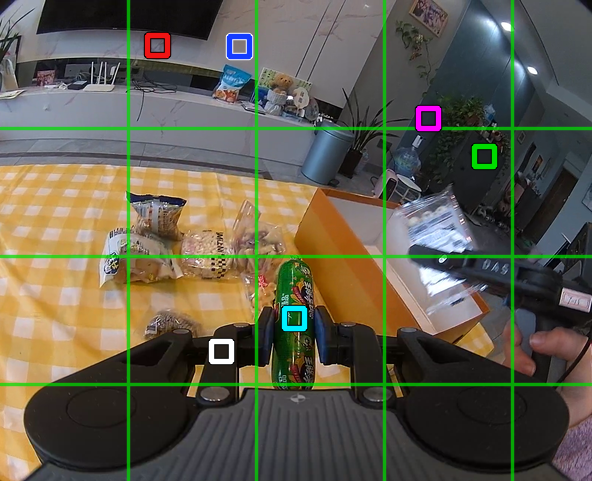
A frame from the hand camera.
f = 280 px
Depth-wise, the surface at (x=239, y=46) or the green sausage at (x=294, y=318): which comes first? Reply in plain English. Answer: Comparing the surface at (x=239, y=46) and the green sausage at (x=294, y=318), the smaller distance from the camera belongs to the green sausage at (x=294, y=318).
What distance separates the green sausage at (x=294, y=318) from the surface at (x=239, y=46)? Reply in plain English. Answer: In the real scene, the green sausage at (x=294, y=318) and the surface at (x=239, y=46) are separated by 1.89 m, point to point.
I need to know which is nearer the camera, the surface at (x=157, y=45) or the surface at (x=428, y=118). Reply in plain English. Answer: Of the surface at (x=157, y=45) and the surface at (x=428, y=118), nearest the camera position is the surface at (x=157, y=45).
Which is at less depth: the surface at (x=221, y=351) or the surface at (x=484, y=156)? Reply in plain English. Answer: Comparing the surface at (x=221, y=351) with the surface at (x=484, y=156), the nearer to the camera is the surface at (x=221, y=351).
